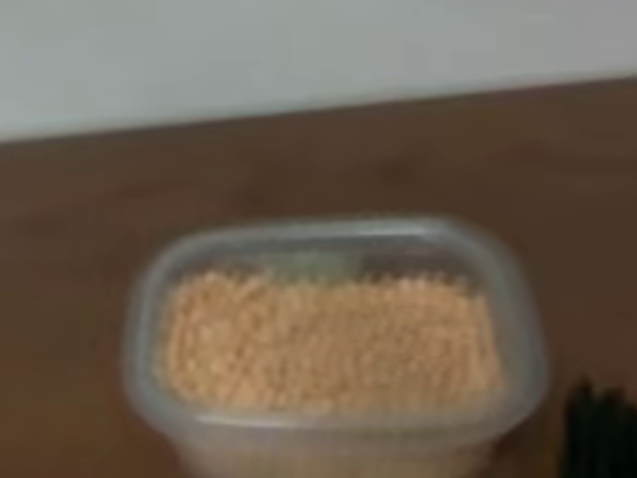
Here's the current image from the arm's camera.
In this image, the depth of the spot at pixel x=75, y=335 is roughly 49 cm.
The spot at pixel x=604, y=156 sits 60 cm from the camera.
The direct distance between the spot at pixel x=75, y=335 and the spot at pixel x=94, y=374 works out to 3 cm.
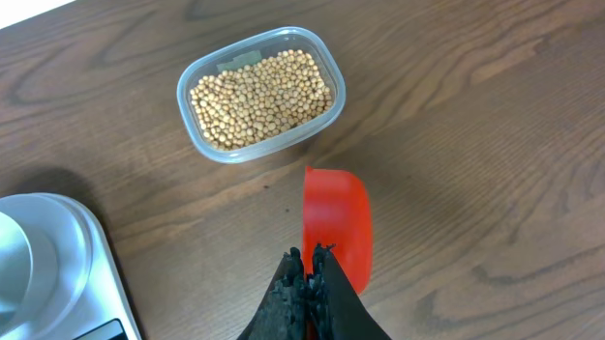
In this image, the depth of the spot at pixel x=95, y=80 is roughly 39 cm.
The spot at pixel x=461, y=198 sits 36 cm from the camera.
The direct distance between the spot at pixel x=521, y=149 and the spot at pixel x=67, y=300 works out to 51 cm.
